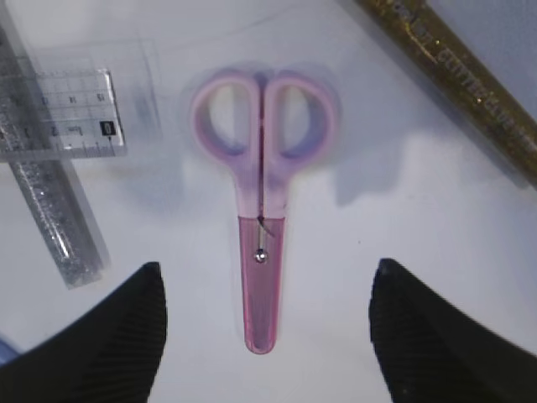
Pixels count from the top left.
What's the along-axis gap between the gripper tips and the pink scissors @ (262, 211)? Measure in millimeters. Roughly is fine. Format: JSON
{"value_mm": 42}
